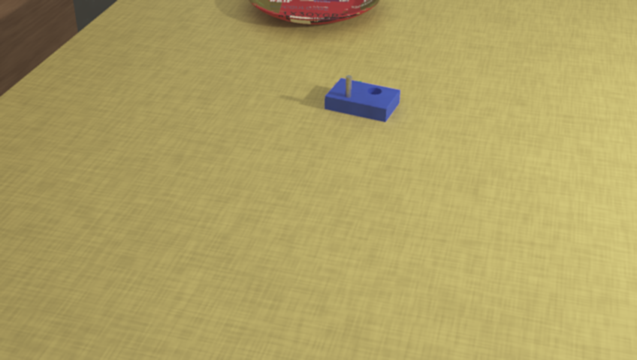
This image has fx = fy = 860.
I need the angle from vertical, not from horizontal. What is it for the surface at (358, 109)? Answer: 0°
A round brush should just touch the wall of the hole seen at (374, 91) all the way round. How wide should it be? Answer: 1.6 centimeters
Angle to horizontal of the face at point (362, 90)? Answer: 0°
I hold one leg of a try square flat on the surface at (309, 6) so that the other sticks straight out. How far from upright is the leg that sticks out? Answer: 0°
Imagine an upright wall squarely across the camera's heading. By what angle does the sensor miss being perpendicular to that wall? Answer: 56°
